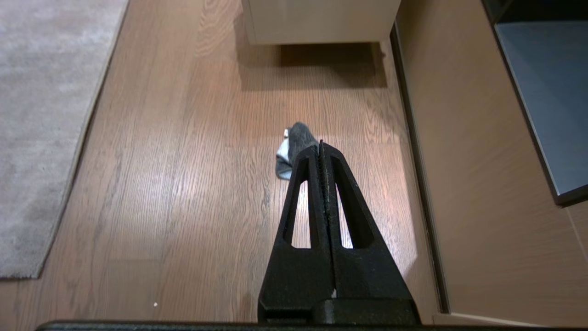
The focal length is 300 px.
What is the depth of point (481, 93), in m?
0.490
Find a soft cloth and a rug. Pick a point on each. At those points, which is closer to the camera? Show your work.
Soft cloth: at (299, 139), depth: about 74.8 cm
Rug: at (58, 32), depth: about 99.0 cm
Depths: 74.8 < 99.0
Closer to the camera: soft cloth
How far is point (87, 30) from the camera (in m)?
0.993
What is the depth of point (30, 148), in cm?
81.1
